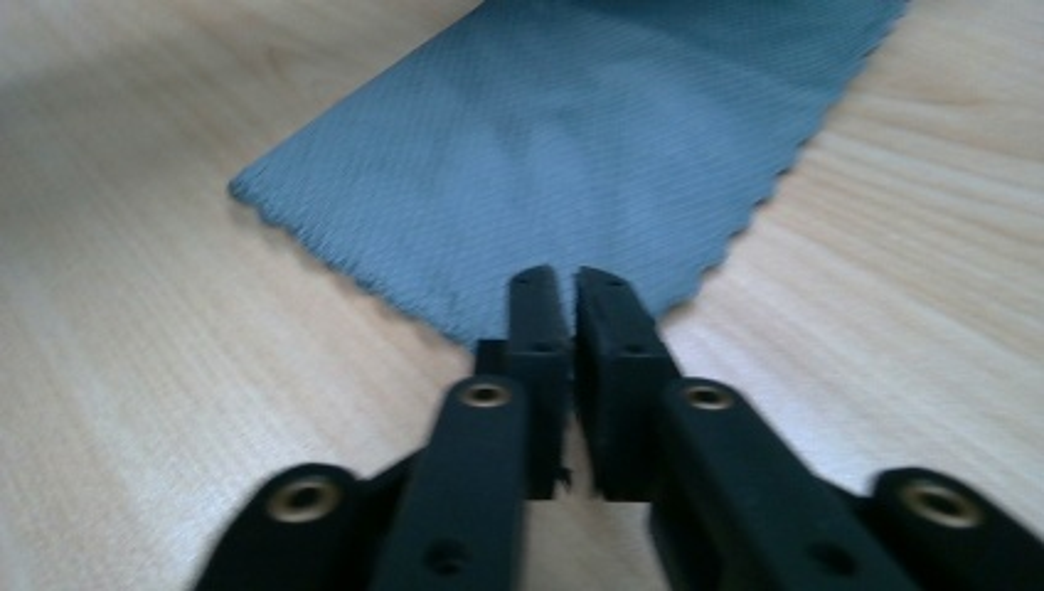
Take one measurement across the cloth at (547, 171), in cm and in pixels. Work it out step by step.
Actual size: about 15.6 cm
Edges: (244, 171), (784, 171)
Size in the image = 784 - 244 = 540 px
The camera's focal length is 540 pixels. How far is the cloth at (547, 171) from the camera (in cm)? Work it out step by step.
Distance from the camera = focal length * actual size / size in the image = 540 * 15.6 / 540 = 15.6 cm
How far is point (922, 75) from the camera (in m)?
0.167
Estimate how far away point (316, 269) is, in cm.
14.1
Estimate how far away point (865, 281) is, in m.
0.127
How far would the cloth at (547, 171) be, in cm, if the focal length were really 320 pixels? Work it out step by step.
Distance from the camera = focal length * actual size / size in the image = 320 * 15.6 / 540 = 9.2 cm
